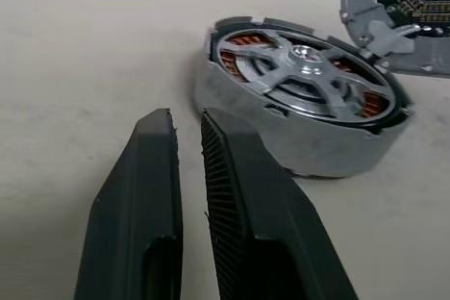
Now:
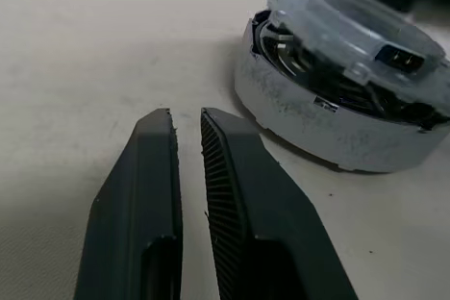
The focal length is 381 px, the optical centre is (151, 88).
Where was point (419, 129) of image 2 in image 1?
[368, 133]
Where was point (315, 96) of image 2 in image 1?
[268, 102]
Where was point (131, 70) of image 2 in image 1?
[91, 83]
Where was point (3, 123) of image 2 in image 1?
out of view
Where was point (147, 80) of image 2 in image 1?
[107, 92]
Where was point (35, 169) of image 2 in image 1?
out of view
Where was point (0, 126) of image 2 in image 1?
out of view
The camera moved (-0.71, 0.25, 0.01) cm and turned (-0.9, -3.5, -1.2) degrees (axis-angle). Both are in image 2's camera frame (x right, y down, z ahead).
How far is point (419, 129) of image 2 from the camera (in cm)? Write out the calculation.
Match in image 1: (368, 133)
Lens distortion: too large to triangulate
Depth by eye ≈ 13.3 cm
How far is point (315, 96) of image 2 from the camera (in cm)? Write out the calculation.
Match in image 1: (268, 102)
Lens distortion: small
Corrected for the turn = (268, 102) rotated by (0.9, 3.5, 1.2) degrees = (294, 99)
Disparity in x = 294 − 315 = -21 px
Pixels from centre = 294 − 151 = 143 px
Depth = (focal length × move right − pixels from centre × move ahead) / disparity = (381 × (-0.71) − 143 × 0.01) / (-21) = (-270.51 − 1.43) / (-21) = -271.94 / (-21) = 12.9 cm
